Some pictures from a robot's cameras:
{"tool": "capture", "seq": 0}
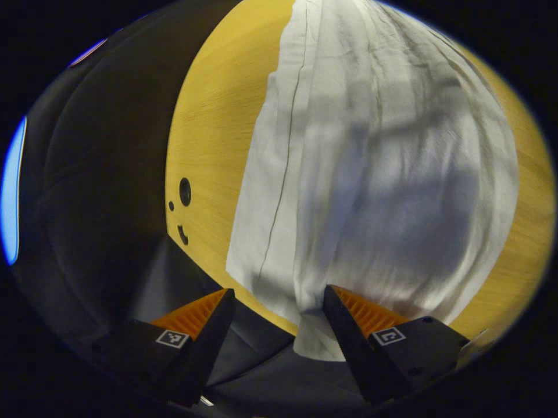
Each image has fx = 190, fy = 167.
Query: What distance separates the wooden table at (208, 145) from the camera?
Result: Roughly 24.1 cm.
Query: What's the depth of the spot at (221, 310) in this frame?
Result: That's 10.1 cm.
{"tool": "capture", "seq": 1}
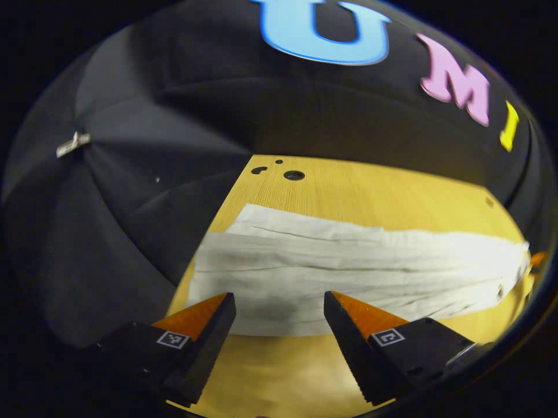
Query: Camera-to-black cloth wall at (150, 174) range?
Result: 46.9 cm.
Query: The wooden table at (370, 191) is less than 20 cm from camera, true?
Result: nope
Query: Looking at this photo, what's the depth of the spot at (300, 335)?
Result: About 15.4 cm from the camera.
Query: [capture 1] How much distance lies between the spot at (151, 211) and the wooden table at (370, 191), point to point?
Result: About 63.8 cm.
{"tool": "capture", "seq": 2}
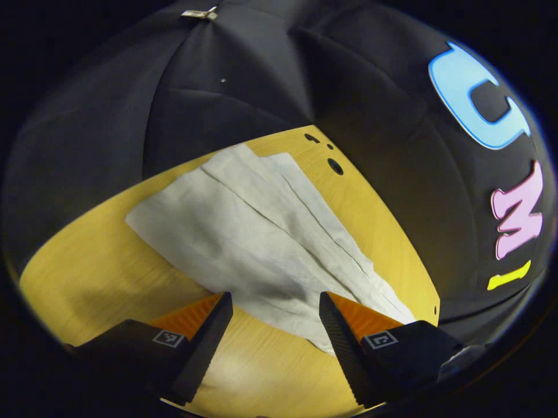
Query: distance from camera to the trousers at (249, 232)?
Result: I'd estimate 17.7 cm.
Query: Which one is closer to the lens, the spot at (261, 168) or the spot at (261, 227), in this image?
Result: The spot at (261, 227) is closer to the camera.
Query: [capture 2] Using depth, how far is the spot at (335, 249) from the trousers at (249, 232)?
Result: Straight line: 13.1 cm.
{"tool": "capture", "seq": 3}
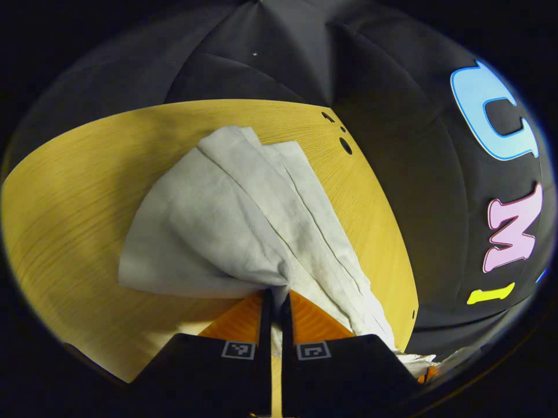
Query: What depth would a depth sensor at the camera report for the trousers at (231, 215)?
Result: Approximately 13.4 cm.
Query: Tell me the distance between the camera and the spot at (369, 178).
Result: The camera is 48.1 cm from the spot at (369, 178).
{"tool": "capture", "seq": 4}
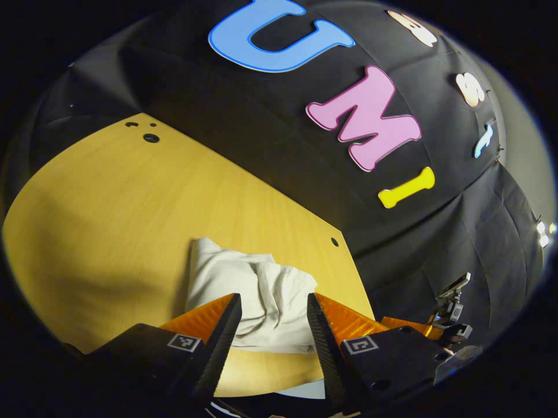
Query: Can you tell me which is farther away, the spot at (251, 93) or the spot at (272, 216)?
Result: The farther one is the spot at (272, 216).
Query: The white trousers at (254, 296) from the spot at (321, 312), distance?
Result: Roughly 20.2 cm.
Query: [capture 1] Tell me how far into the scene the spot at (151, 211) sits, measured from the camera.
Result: The camera is 49.2 cm from the spot at (151, 211).
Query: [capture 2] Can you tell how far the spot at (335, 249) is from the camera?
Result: Estimated at 24.3 cm.
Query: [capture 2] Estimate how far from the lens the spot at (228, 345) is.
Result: Its depth is about 10.7 cm.
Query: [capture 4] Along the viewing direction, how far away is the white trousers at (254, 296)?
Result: It's 26.9 cm away.
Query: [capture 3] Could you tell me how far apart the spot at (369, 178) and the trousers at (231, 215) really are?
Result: 46.8 cm or so.
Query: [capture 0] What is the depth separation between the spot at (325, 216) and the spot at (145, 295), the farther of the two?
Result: 22.9 cm more distance.
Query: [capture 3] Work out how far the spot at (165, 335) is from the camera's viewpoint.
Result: The spot at (165, 335) sits about 7.7 cm away.
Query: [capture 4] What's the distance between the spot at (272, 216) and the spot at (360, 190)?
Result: Best guess: 40.0 cm.
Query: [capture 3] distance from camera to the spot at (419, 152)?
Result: It's 38.8 cm away.
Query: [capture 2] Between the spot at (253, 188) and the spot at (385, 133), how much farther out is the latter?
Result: It's 19.3 cm farther away.
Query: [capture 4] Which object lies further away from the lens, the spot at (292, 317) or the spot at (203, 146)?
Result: That's the spot at (203, 146).
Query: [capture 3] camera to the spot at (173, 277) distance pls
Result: Estimated at 9.8 cm.
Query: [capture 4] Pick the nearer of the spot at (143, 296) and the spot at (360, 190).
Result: The spot at (143, 296) is the nearer one.
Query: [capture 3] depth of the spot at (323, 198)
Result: About 23.6 cm.
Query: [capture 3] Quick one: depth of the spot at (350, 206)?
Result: Its depth is about 31.0 cm.
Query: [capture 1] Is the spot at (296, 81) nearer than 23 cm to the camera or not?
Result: nope
